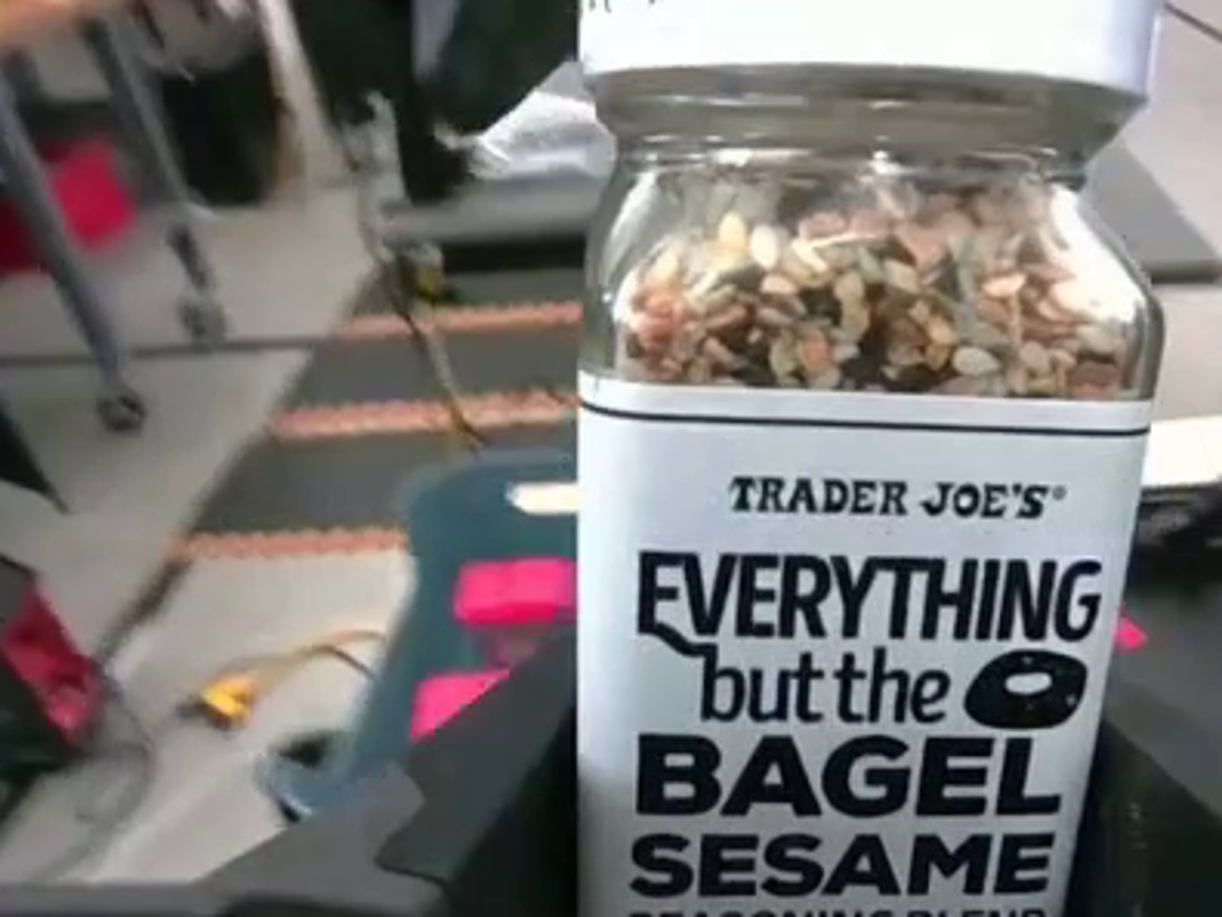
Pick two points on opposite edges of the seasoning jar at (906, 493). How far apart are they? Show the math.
True size ≈ 4.0 cm
Endpoints: (577, 491), (1135, 496)
Size in the image = √((1135 − 577)² + (496 − 491)²) = 558 px
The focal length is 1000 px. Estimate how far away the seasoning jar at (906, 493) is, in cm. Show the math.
Depth = focal length × true size ÷ size in the image = 1000 × 4.0 ÷ 558 = 7.2 cm
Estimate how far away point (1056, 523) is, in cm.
7.1
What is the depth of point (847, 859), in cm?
7.7
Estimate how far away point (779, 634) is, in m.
0.072
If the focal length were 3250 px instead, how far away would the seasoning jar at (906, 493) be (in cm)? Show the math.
Depth = focal length × true size ÷ size in the image = 3250 × 4.0 ÷ 558 = 23.3 cm
